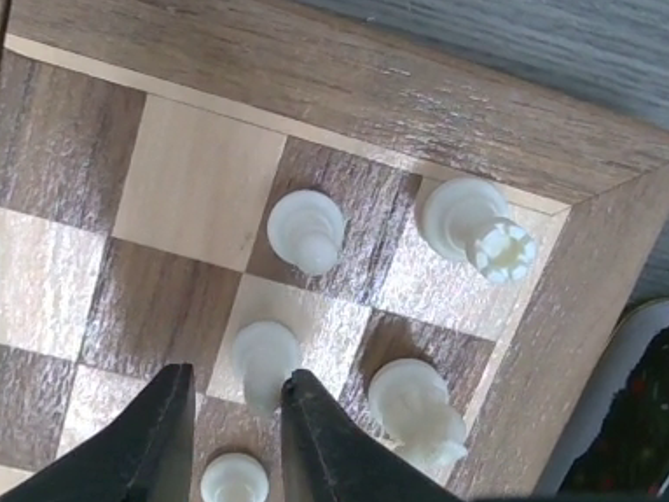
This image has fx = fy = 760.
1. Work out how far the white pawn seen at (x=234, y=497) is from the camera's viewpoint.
16.8 cm.
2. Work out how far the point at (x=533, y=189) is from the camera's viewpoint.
16.6 cm.
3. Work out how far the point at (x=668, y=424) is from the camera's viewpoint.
17.5 cm.
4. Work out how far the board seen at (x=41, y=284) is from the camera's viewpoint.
15.6 cm.
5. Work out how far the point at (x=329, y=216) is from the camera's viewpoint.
15.6 cm.
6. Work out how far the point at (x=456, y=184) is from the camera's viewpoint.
15.8 cm.
